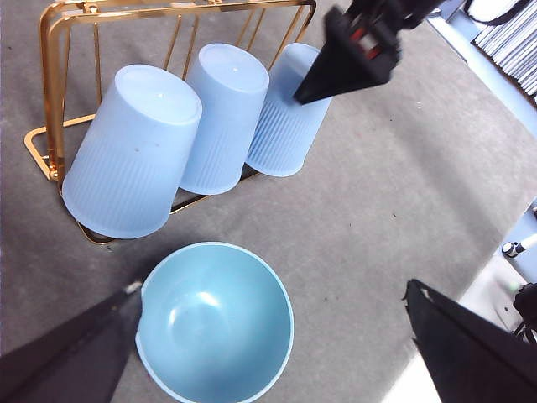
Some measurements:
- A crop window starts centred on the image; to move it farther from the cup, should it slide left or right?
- right
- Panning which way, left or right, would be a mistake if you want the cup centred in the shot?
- right
